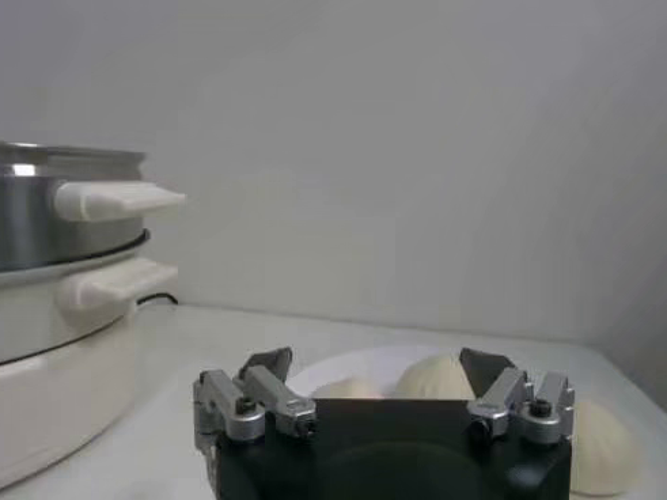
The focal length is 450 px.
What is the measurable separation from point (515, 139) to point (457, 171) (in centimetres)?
8.3

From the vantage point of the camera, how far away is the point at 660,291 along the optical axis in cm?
56.4

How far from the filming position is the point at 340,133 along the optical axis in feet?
1.942

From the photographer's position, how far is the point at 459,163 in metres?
0.572

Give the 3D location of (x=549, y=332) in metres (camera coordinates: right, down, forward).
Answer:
(0.299, 0.113, 0.597)

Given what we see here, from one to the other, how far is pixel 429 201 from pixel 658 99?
302 mm

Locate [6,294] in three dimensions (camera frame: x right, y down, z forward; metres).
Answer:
(-0.189, 0.026, 0.266)

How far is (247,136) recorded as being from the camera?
0.616m

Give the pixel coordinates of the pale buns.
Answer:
[432, 375]

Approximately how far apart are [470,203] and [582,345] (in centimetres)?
25.3

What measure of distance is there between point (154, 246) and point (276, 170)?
21.7cm

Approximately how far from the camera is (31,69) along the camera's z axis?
652 millimetres

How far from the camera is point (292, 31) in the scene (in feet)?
1.914

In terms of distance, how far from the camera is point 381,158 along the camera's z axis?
588 mm

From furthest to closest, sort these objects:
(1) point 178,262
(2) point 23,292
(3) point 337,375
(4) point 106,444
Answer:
(1) point 178,262, (3) point 337,375, (4) point 106,444, (2) point 23,292

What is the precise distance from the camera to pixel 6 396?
10.68 inches

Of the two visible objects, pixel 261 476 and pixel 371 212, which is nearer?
pixel 261 476

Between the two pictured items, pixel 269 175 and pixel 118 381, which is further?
pixel 269 175
